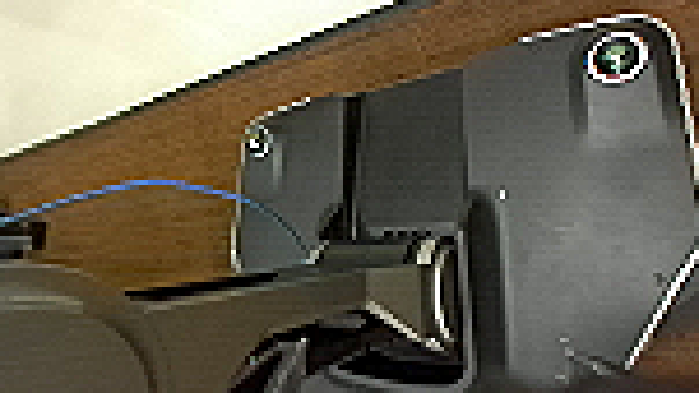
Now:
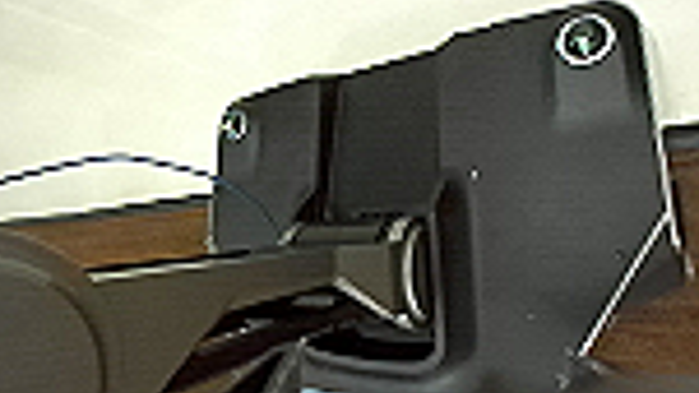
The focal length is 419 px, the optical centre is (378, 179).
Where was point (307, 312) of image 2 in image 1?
[339, 334]
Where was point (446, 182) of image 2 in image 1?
[474, 201]
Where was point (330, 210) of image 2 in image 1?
[356, 227]
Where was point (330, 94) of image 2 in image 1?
[354, 113]
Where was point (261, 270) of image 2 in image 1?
[297, 295]
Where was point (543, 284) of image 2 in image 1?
[577, 307]
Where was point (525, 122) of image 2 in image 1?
[555, 141]
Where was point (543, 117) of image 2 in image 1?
[574, 137]
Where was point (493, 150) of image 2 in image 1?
[521, 169]
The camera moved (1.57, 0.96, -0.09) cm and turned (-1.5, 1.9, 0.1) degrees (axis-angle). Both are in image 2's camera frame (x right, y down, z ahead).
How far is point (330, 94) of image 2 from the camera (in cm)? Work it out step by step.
Match in image 1: (354, 113)
Lens distortion: small
With the camera's turn undone = (354, 113) rotated by (1.5, -1.9, -0.1) degrees = (340, 102)
Parallax in x = 340 − 330 = 10 px
Pixels from centre = 340 − 378 = -38 px
Depth = (focal length × move right − pixels from centre × move ahead) / parallax = (419 × 1.57 − (-38) × (-0.09)) / 10 = (657.83 − 3.42) / 10 = 654.41 / 10 = 65.4 cm
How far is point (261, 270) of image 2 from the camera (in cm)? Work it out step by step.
Match in image 1: (297, 295)
Lens distortion: small
With the camera's turn undone = (297, 295) rotated by (1.5, -1.9, -0.1) degrees = (283, 284)
Parallax in x = 283 − 261 = 22 px
Pixels from centre = 283 − 378 = -95 px
Depth = (focal length × move right − pixels from centre × move ahead) / parallax = (419 × 1.57 − (-95) × (-0.09)) / 22 = (657.83 − 8.55) / 22 = 649.28 / 22 = 29.5 cm
